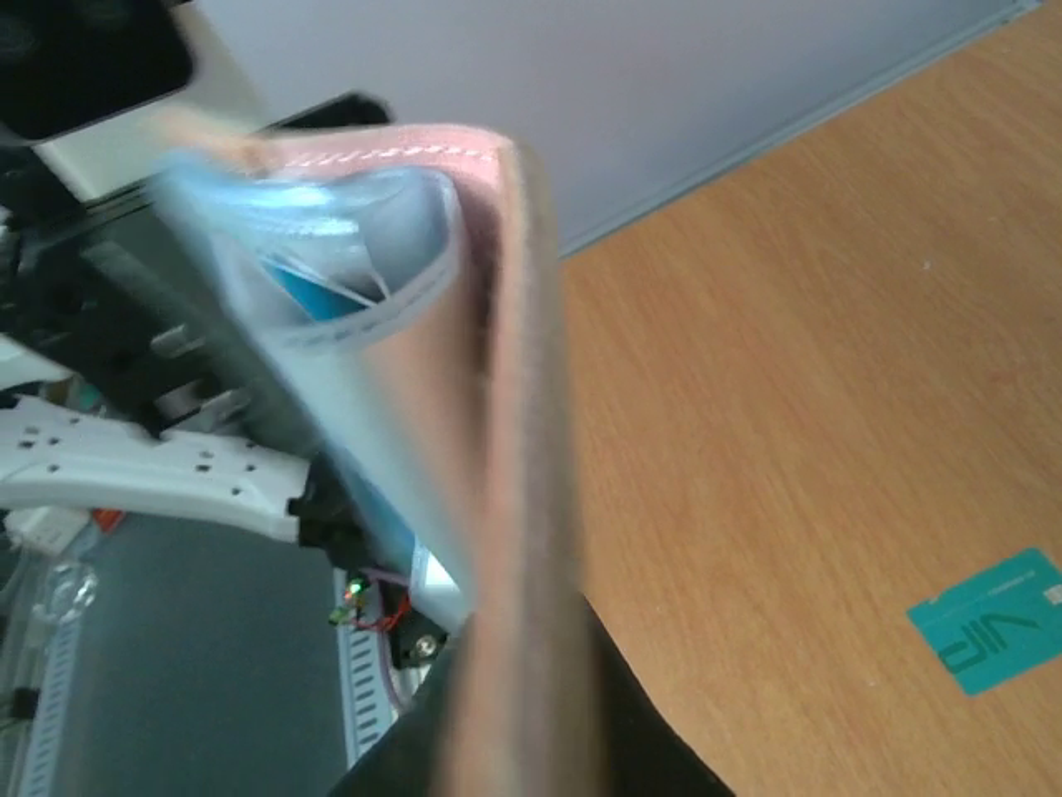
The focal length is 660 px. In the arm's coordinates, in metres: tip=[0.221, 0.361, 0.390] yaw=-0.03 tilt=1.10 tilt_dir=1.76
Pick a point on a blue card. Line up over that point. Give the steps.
Blue card: at (993, 626)
Spot straight below the gripper: (779, 791)
Gap right in the picture ≈ 0.136 m
Gap up in the picture ≈ 0.080 m
Picture right, in the arm's axes = (cos(yaw), sin(yaw)) = (cos(-0.03), sin(-0.03)) = (1.000, -0.030)
Picture up, in the arm's axes = (-sin(yaw), cos(yaw)) = (0.030, 1.000)
Move = gap right · picture right + gap up · picture up = 0.136 · (1.000, -0.030) + 0.080 · (0.030, 1.000) = (0.138, 0.076) m
Goal = tip + move = (0.221, 0.361) + (0.138, 0.076) = (0.359, 0.437) m
Length of the move = √(0.138² + 0.076²) = 0.158 m
Already lined up (within 0.02 m)? 0.158 ≥ 0.02, so no
